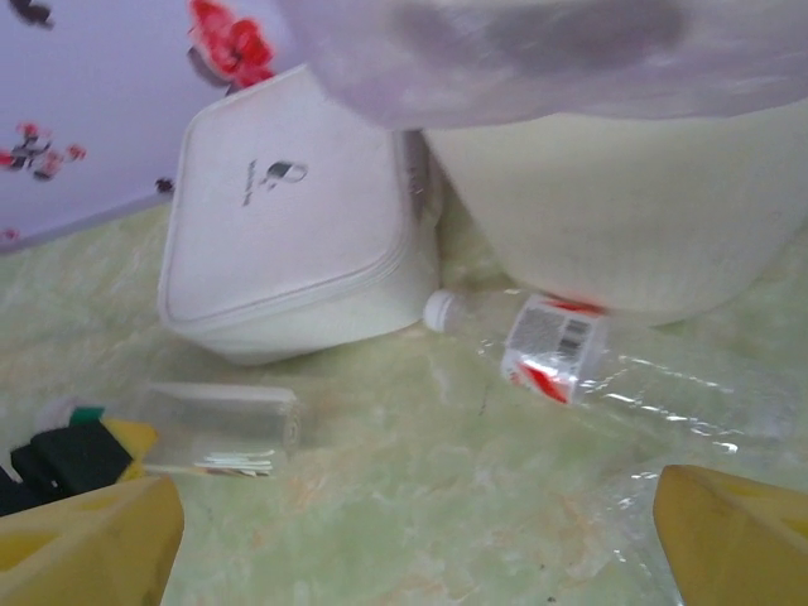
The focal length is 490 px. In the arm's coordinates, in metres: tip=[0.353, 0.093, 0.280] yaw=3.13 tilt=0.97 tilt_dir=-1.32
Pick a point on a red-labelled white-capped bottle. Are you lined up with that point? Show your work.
Red-labelled white-capped bottle: pixel (556, 347)
Going straight down, the gripper lands at: (566, 540)
Offset right in the image ≈ 0.018 m, after correcting for the viewing angle (in raw pixels, the point is left of the landing spot)
Offset up in the image ≈ 0.105 m
Image right, in the arm's axes = (cos(yaw), sin(yaw)) = (cos(3.13), sin(3.13)) = (-1.000, 0.012)
Image up, in the arm's axes = (-sin(yaw), cos(yaw)) = (-0.012, -1.000)
Move = offset right · image right + offset up · image up = 0.018 · (-1.000, 0.012) + 0.105 · (-0.012, -1.000) = (-0.019, -0.105) m
Target = tip + move = (0.353, 0.093) + (-0.019, -0.105) = (0.334, -0.012) m
Distance to move = √((-0.019)² + (-0.105)²) = 0.107 m
Lined up (within 0.02 m)? 0.107 ≥ 0.02, so no
